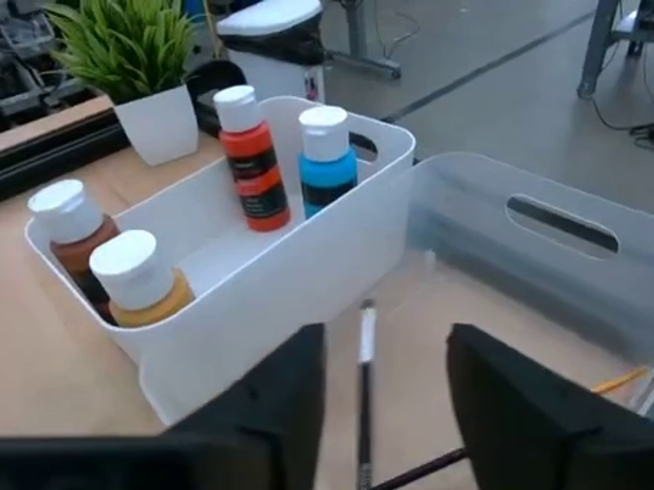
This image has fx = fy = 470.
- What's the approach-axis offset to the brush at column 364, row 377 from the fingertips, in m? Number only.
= 0.104
